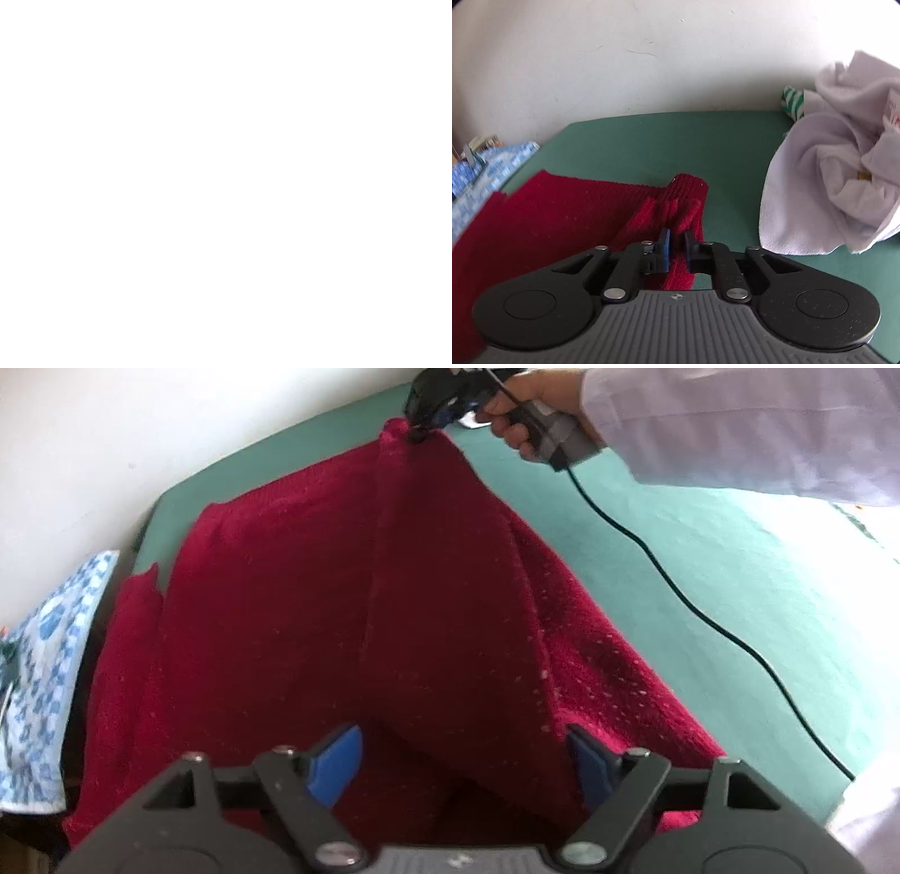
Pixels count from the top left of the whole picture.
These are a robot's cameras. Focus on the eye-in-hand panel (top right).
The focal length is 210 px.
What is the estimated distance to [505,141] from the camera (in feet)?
2.225

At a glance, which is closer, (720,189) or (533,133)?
(720,189)

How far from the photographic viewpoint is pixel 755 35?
0.843 ft

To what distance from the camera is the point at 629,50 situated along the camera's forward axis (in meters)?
0.336

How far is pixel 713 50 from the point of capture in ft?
0.978

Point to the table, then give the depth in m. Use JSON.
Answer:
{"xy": [661, 140], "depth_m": 0.287}

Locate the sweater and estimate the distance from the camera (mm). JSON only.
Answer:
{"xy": [536, 213], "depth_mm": 190}

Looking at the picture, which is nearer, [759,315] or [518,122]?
[759,315]

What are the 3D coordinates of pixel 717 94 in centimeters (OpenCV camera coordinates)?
(7.6, -16.4, 35.2)

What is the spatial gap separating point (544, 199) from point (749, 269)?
0.735 ft

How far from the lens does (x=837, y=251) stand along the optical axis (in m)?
0.120

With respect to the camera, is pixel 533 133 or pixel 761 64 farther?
pixel 533 133

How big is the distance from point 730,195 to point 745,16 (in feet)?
0.943

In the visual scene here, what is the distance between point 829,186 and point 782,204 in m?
0.046

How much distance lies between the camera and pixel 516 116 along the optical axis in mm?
552

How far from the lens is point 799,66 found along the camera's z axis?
264mm

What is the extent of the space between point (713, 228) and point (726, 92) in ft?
0.907

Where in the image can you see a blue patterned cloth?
[494, 162]

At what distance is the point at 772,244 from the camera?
13.7 cm

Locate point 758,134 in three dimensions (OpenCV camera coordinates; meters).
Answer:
(0.109, -0.067, 0.258)

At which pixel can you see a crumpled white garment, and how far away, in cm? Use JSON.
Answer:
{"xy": [830, 190], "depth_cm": 13.8}
